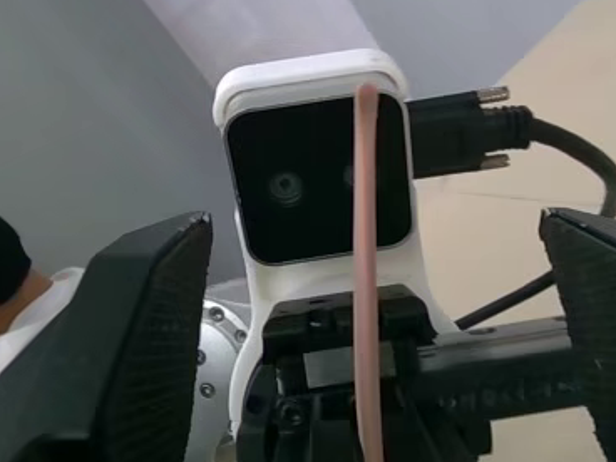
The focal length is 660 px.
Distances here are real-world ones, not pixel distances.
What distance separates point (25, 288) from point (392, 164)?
1069mm

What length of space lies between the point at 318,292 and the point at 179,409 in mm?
85

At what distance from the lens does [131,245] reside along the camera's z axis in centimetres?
8.3

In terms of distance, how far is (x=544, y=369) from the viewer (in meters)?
0.147

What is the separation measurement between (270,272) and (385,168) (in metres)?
0.039

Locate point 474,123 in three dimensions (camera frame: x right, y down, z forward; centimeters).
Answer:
(4.3, -2.8, 16.9)

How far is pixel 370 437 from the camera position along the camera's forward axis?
112mm

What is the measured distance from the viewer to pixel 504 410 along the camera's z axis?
0.486 ft

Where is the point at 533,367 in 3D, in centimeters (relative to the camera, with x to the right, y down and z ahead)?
(4.9, 3.0, 14.8)

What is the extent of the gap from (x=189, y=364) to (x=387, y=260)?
0.088 m

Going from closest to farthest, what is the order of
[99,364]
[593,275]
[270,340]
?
[99,364] < [593,275] < [270,340]

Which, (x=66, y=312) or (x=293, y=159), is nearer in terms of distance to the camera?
(x=66, y=312)

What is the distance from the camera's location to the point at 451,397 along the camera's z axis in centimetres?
14.9

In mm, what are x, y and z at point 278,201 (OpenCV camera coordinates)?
(-7, -7, 158)

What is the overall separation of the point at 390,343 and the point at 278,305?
0.098 feet

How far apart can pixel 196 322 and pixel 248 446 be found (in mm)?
54

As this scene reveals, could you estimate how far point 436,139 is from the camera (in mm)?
169

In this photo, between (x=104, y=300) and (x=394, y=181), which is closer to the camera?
(x=104, y=300)

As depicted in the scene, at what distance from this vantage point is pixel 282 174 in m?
0.155

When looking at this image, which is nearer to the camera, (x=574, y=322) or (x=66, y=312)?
(x=66, y=312)

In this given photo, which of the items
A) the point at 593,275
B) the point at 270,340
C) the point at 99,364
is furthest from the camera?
the point at 270,340

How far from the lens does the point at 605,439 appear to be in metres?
0.087

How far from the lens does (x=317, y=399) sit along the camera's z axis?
136 mm
